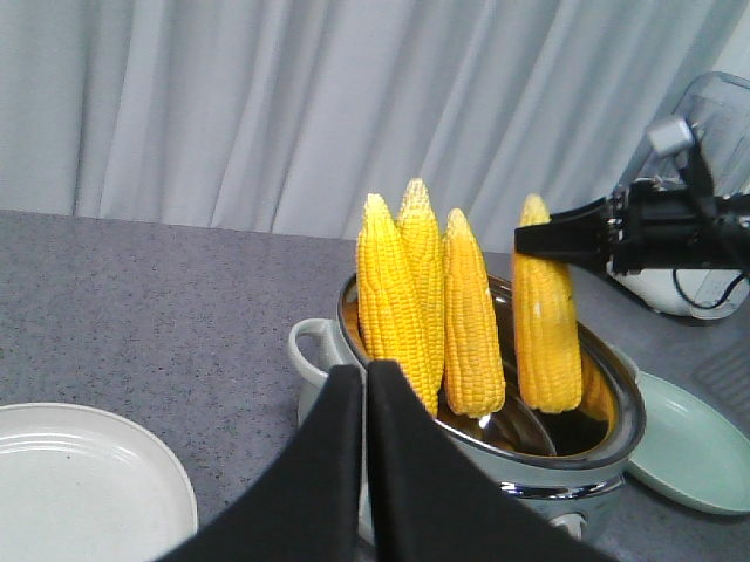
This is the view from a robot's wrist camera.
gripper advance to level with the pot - 0.174 m.
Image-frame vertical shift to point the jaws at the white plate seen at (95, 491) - Down.
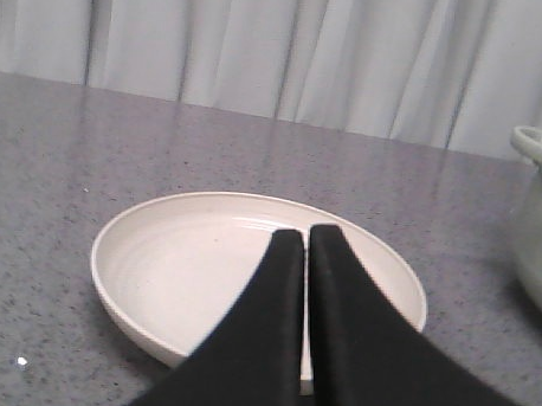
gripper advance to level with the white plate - 0.215 m.
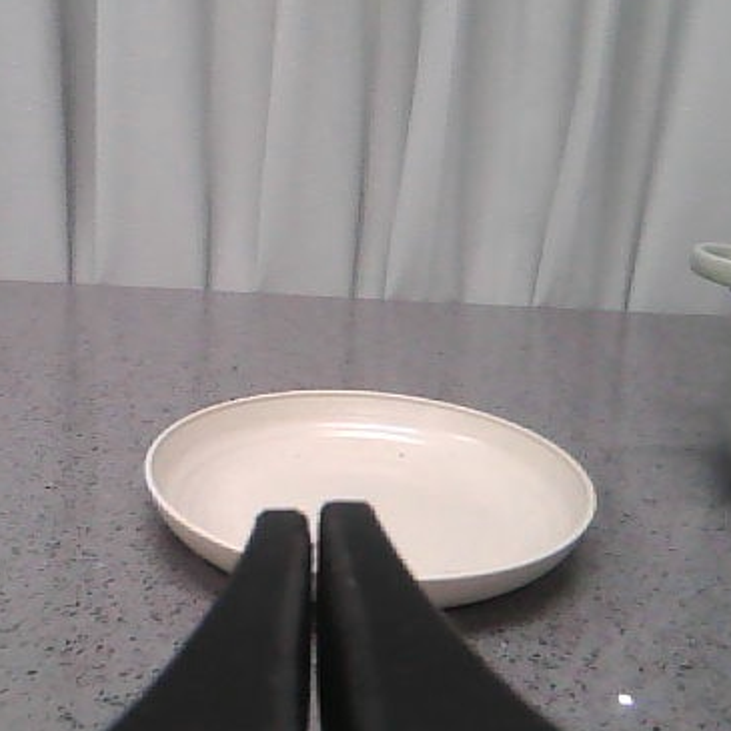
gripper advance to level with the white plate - 0.290 m.
